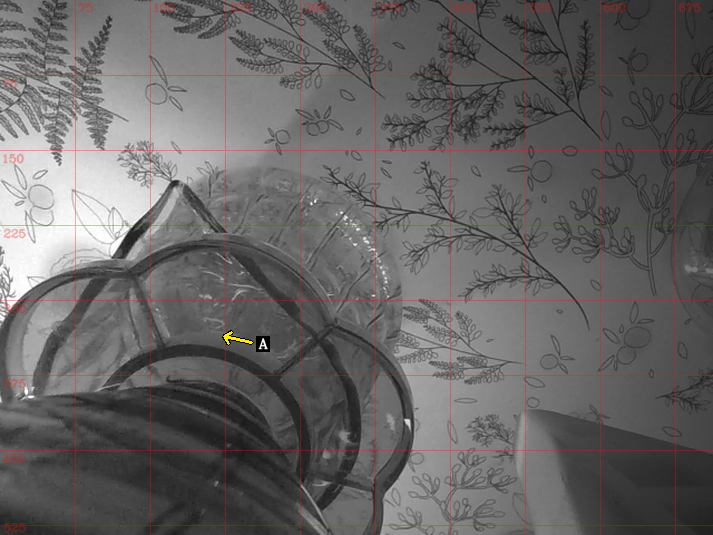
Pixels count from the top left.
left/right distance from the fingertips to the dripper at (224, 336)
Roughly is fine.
Left: 30 mm
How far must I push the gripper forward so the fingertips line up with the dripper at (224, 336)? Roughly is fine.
9 mm
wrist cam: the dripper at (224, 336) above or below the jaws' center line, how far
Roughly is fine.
Up: 19 mm
